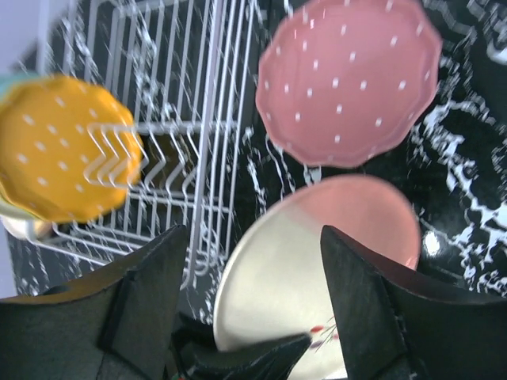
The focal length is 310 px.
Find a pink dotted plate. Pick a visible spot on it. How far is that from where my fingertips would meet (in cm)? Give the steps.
Where the fingertips would meet: pixel (252, 233), depth: about 14.9 cm
Pink dotted plate: pixel (349, 66), depth: about 34.2 cm
Ahead = object depth - fingertip depth = 34.2 - 14.9 = 19.3 cm
Right of the fingertips: about 10.5 cm
Down from the fingertips: about -16.0 cm
Straight-line distance = sqrt(ahead^2 + right^2 + down^2) = sqrt(19.3^2 + 10.5^2 + (-16.0)^2) = 27.2 cm
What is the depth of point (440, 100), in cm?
31.0
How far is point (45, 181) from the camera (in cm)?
40.1
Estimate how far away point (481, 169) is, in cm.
29.3
